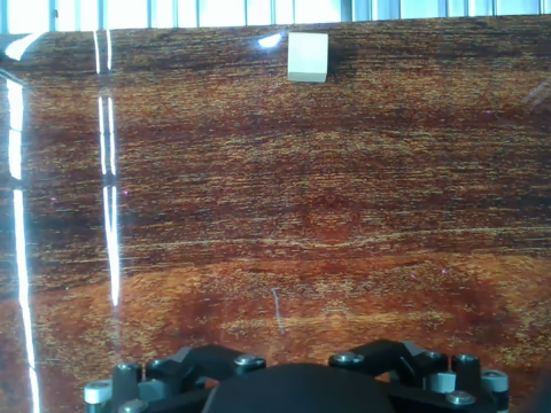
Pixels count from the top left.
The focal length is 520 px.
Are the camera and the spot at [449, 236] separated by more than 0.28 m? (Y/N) Y
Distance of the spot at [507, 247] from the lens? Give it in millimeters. 415 mm
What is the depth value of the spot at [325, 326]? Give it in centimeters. 42.3 cm
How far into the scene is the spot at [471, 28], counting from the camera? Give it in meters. 0.416 m
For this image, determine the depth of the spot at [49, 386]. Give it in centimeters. 43.2 cm
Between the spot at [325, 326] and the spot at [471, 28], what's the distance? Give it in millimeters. 272 mm
